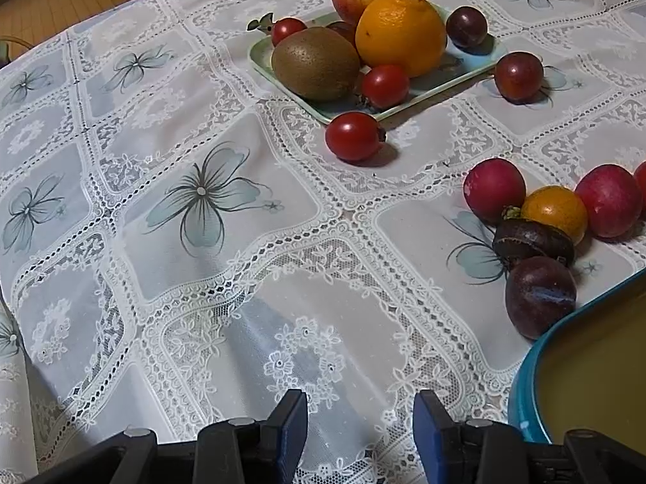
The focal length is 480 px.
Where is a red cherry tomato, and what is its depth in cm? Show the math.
Position in the image: (353, 137)
Edges: (335, 117), (373, 155)
Apparent span = √((373 − 335)² + (155 − 117)²) = 54 px
Actual span ≈ 3.3 cm
Distance from the camera = focal length × actual span ÷ apparent span = 480 × 3.3 ÷ 54 = 29.3 cm
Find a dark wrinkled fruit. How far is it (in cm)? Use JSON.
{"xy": [541, 286], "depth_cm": 19.8}
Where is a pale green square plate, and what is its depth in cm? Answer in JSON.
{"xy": [460, 64], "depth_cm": 35.9}
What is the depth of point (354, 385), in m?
0.203
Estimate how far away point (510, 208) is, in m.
0.249
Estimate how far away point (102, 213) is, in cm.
29.6
